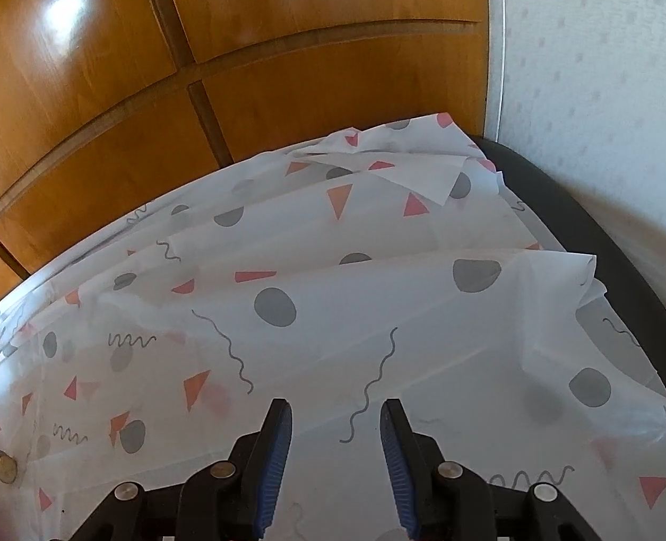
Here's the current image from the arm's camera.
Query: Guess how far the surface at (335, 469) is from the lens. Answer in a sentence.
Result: The surface at (335, 469) sits about 17.4 cm away.
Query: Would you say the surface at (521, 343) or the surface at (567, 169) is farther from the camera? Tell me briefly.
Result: The surface at (567, 169), I'd say.
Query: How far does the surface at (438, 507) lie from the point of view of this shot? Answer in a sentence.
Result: I'd estimate 5.8 cm.
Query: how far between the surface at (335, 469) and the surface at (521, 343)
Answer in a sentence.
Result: I'd say 14.6 cm.
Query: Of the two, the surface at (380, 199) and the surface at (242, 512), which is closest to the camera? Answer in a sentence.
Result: The closer one is the surface at (242, 512).
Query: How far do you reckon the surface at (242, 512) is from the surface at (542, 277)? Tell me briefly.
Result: Best guess: 20.0 cm.
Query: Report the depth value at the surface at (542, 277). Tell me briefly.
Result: Estimated at 17.5 cm.
